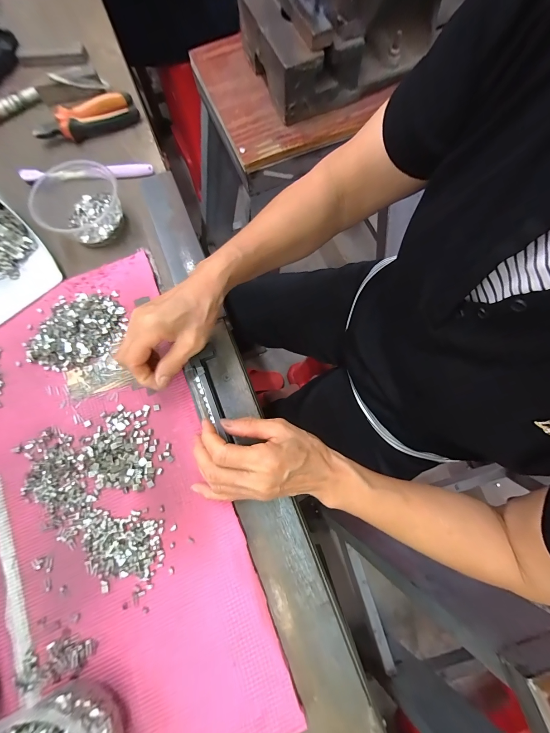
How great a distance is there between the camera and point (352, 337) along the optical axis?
0.447 meters

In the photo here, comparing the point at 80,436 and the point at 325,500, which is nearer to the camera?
the point at 325,500

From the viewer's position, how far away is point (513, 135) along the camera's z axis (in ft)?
0.566

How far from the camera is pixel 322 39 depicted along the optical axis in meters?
0.397

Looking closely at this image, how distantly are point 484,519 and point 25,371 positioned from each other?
0.520 meters

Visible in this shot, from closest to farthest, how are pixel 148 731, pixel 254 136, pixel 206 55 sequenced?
pixel 148 731, pixel 254 136, pixel 206 55

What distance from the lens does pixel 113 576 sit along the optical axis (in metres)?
0.280

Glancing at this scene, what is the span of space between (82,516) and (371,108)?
719 millimetres

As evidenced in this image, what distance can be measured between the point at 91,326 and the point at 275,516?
0.305m

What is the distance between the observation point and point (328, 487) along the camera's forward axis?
274mm

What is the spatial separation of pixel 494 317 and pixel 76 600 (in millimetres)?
442

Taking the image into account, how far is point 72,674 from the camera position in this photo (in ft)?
0.861

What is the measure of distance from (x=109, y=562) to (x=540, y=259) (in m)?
0.427

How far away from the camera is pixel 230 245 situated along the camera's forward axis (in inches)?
11.56

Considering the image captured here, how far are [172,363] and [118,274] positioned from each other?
0.584 feet

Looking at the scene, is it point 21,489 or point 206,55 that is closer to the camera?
point 21,489

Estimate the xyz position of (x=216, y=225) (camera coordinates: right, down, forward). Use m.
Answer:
(-0.192, -0.465, 0.927)

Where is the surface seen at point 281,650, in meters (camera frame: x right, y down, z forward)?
(0.006, 0.265, 0.262)

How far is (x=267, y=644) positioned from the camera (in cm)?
26.3

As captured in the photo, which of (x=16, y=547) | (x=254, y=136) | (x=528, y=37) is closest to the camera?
(x=528, y=37)

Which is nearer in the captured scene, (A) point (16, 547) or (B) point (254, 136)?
(A) point (16, 547)

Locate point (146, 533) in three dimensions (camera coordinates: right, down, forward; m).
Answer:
(-0.131, 0.171, 0.287)

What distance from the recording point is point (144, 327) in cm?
25.0
